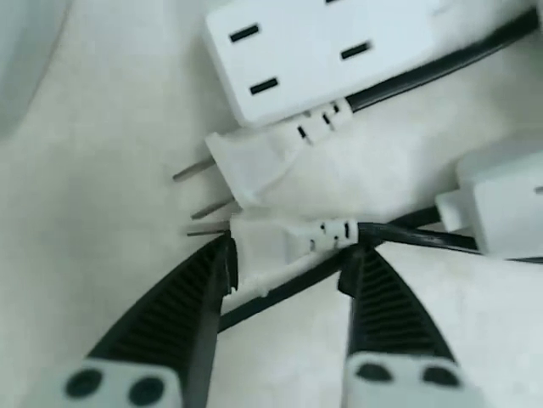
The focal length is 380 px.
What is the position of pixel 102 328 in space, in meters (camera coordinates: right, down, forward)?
(-0.069, 0.054, 0.162)

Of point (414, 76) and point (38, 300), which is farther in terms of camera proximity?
point (38, 300)

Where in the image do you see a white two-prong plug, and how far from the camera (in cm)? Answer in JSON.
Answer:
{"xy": [284, 242], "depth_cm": 12.6}

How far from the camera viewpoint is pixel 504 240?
0.119 meters

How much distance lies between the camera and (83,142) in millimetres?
129

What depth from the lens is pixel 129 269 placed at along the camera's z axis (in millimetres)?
148

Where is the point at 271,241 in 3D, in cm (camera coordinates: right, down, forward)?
(0.2, 1.4, 12.6)

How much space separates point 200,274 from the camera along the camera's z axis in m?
0.111

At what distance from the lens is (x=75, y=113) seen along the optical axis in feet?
0.411

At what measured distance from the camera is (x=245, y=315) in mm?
149

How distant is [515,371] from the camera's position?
0.488 ft

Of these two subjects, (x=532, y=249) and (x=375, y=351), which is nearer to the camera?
(x=375, y=351)

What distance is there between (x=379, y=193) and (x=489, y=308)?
0.061 metres

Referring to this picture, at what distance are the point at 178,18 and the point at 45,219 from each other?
0.290 feet

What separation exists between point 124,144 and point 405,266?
104mm

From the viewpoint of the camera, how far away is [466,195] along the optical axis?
0.118 metres

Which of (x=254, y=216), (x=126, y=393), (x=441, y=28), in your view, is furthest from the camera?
(x=254, y=216)

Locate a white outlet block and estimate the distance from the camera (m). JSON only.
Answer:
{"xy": [322, 43], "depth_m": 0.096}

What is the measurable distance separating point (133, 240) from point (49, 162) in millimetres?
39
